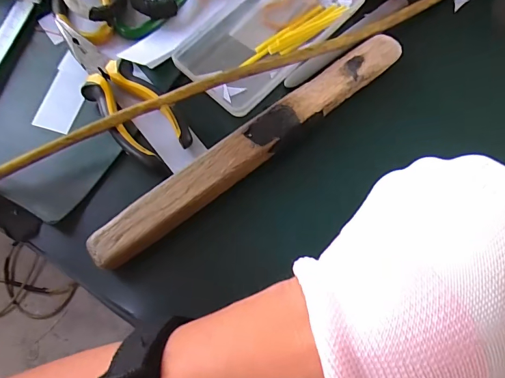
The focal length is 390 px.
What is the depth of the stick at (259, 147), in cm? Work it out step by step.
Opposite edges: (93, 262), (400, 42)
Real size across the line of sight ≈ 28.4 cm
Size in the image = sqrt((400 - 93)^2 + (262 - 42)^2) = 378 px
Depth = focal length * real size / size in the image = 390 * 28.4 / 378 = 29.3 cm
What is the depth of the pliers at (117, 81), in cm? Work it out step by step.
Opposite edges: (54, 11), (189, 149)
Real size across the line of sight ≈ 15.4 cm
Size in the image = sqrt((189 - 54)^2 + (149 - 11)^2) = 193 px
Depth = focal length * real size / size in the image = 390 * 15.4 / 193 = 31.1 cm
